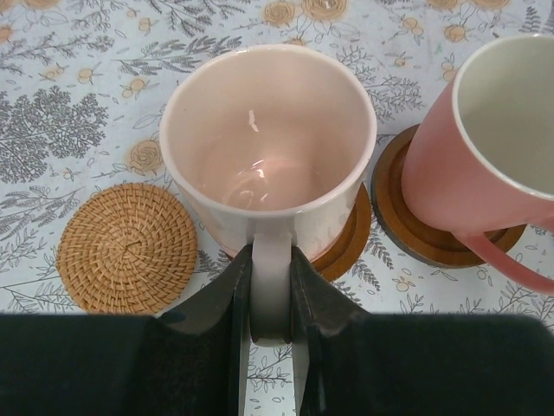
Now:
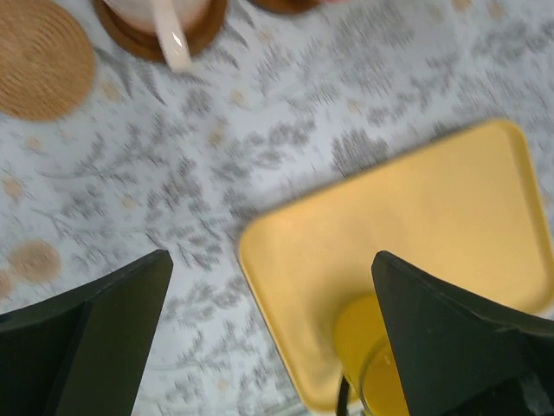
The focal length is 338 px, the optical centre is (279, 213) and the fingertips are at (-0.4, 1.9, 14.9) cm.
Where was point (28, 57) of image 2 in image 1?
[126, 246]
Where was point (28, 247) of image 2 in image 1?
out of view
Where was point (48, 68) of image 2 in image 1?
[140, 261]
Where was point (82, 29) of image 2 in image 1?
[194, 228]
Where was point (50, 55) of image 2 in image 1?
[149, 249]
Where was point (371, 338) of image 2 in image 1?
out of view
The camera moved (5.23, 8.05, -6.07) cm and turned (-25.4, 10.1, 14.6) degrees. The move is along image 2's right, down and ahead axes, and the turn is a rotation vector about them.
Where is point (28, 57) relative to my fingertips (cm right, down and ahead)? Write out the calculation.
Same point in image 1: (126, 246)
Lens distortion: small
With the camera's turn undone = (126, 246) rotated by (25.4, -10.1, -14.6) degrees = (36, 141)
Disparity in y = 141 - 57 = 84 px
Pixels from centre = 141 - 213 = -72 px
Depth = (focal length × move down - pixels from centre × move ahead) / disparity = (338 × 8.05 - (-72) × (-6.07)) / 84 = (2720.9 - 437.04) / 84 = 2283.86 / 84 = 27.2 cm
Right of the camera ≈ -20.6 cm
Down from the camera ≈ -12.6 cm
From the fingertips = (right, down, depth) - fingertips = (-20.6, -12.6, 27.2) - (-0.4, 1.9, 14.9) = (-20.2, -14.5, 12.3) cm
Between the fingers? no
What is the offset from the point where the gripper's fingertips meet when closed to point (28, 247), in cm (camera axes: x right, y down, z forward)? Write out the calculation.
Same point in image 1: out of view, so can't triangulate
Estimated depth ≈ 29.1 cm
Right of the camera ≈ -22.0 cm
Down from the camera ≈ 3.0 cm
From the fingertips = (right, down, depth) - fingertips = (-22.0, 3.0, 29.1) - (-0.4, 1.9, 14.9) = (-21.6, 1.1, 14.2) cm
Between the fingers? no
